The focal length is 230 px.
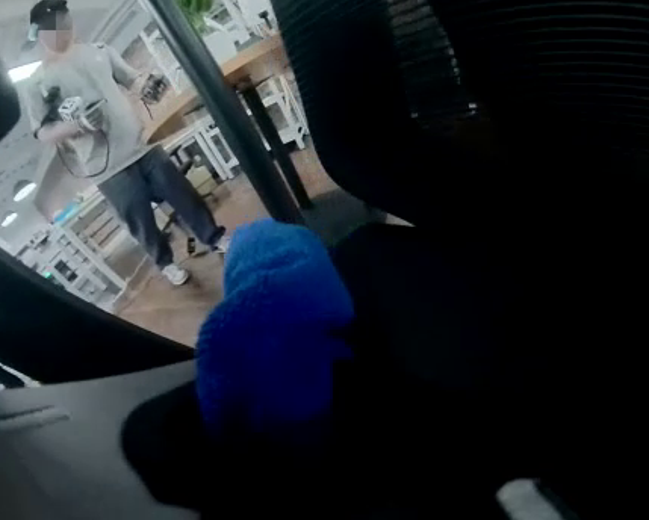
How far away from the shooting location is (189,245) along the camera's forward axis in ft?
4.915

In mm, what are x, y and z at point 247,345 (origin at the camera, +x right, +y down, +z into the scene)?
(-23, 27, 66)

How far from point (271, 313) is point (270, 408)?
33 millimetres

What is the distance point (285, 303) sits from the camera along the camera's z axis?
71 millimetres

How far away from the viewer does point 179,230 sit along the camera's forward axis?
1882mm

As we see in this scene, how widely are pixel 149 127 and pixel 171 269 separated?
0.970 m

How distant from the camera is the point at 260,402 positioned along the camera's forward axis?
0.220 feet

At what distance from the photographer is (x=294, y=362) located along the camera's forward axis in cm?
7.1

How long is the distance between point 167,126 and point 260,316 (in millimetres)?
634

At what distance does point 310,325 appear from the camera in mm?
75

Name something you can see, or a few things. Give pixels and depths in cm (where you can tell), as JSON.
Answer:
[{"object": "coat stand", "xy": [192, 53], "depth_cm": 20.2}, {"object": "standing person", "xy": [100, 118]}, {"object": "cloth", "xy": [270, 327], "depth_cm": 6.9}]

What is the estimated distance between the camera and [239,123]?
28.5 cm

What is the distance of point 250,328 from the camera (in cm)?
6.7

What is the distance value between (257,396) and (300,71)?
144 millimetres

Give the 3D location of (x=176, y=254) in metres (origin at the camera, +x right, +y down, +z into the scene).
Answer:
(-1.139, -0.025, 1.538)
